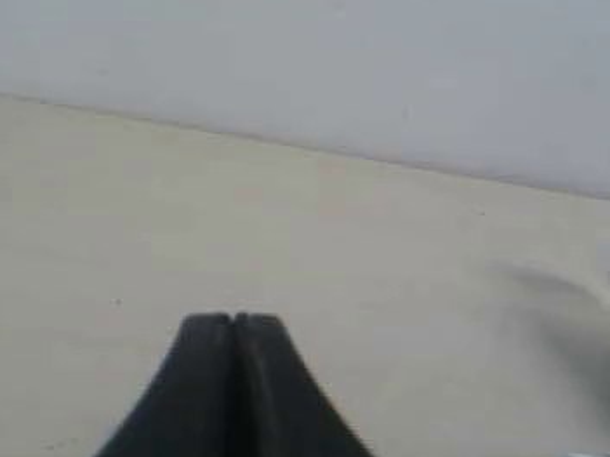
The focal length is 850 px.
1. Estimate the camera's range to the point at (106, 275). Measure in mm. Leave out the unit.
483
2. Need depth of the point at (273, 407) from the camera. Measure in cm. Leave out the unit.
9.2
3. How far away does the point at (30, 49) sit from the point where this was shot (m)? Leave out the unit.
0.650
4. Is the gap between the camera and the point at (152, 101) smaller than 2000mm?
yes
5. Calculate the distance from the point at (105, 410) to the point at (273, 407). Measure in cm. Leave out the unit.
31.8
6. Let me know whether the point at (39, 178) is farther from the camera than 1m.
no
